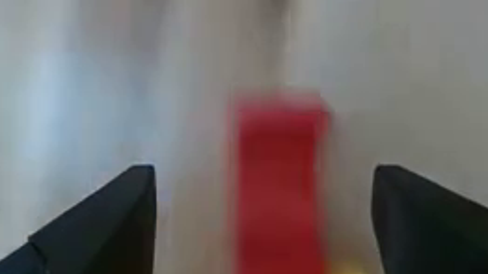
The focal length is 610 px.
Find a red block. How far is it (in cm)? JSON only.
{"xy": [280, 192], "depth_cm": 20.0}
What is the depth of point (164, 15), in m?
0.227
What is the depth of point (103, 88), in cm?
22.5
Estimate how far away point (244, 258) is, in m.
0.199
